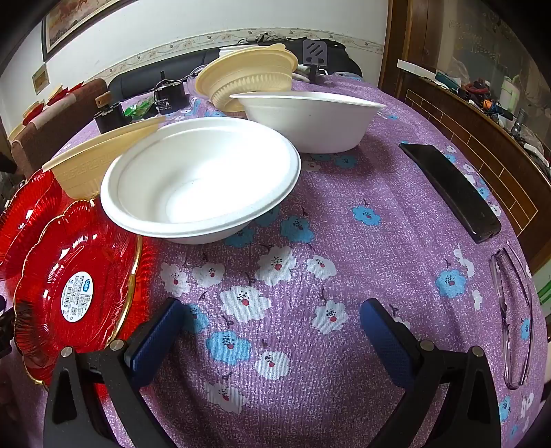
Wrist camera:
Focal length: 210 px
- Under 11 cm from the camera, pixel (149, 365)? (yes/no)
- yes
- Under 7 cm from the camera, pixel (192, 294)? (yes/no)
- no
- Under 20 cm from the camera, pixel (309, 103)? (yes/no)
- yes
